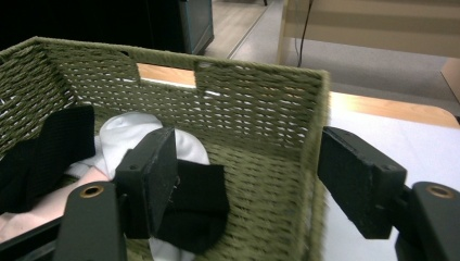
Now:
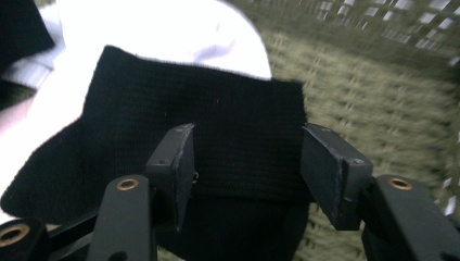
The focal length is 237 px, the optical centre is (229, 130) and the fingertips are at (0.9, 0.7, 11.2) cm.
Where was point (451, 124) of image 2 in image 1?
[300, 180]
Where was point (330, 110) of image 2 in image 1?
[242, 179]
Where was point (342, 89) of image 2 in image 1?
[247, 168]
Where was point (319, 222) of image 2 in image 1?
[234, 234]
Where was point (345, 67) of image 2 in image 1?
[249, 158]
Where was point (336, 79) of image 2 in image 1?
[244, 164]
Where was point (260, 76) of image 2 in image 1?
[204, 163]
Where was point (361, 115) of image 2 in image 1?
[258, 180]
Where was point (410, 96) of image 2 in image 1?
[281, 169]
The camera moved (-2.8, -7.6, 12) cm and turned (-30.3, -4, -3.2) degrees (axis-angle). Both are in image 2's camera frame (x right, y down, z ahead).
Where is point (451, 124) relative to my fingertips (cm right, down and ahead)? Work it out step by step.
In image 1: (300, 180)
Lens distortion: small
With the camera's turn undone = (300, 180) rotated by (30.3, 4, 3.2) degrees = (322, 56)
Shift in x = 322 − 451 = -129 px
Pixels from centre = 322 − 229 = 93 px
Depth = (focal length × move right − pixels from centre × move ahead) ÷ shift = (237 × (-2.8) − 93 × 12) ÷ (-129) = (-663.6 − 1116) ÷ (-129) = -1779.6 ÷ (-129) = 13.8 cm
Right of the camera ≈ 13.1 cm
Down from the camera ≈ -0.3 cm
From the fingertips = (right, down, depth) − fingertips = (13.1, -0.3, 13.8) − (0.9, 0.7, 11.2) = (12.2, -1.0, 2.6) cm
Between the fingers? no
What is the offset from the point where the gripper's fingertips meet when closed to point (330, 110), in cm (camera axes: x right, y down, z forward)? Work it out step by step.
In image 1: (242, 179)
Lens distortion: small
With the camera's turn undone = (242, 179) rotated by (30.3, 4, 3.2) degrees = (261, 51)
Shift in x = 261 − 330 = -69 px
Pixels from centre = 261 − 229 = 32 px
Depth = (focal length × move right − pixels from centre × move ahead) ÷ shift = (237 × (-2.8) − 32 × 12) ÷ (-69) = (-663.6 − 384) ÷ (-69) = -1047.6 ÷ (-69) = 15.2 cm
Right of the camera = (x − centre x) × depth ÷ focal length = (330 − 229) × 15.2 ÷ 237 = 6.5 cm
Down from the camera = (y − centre y) × depth ÷ focal length = (110 − 130) × 15.2 ÷ 237 = -1.3 cm
From the fingertips = (right, down, depth) − fingertips = (6.5, -1.3, 15.2) − (0.9, 0.7, 11.2) = (5.6, -2.0, 4.0) cm
Between the fingers? no
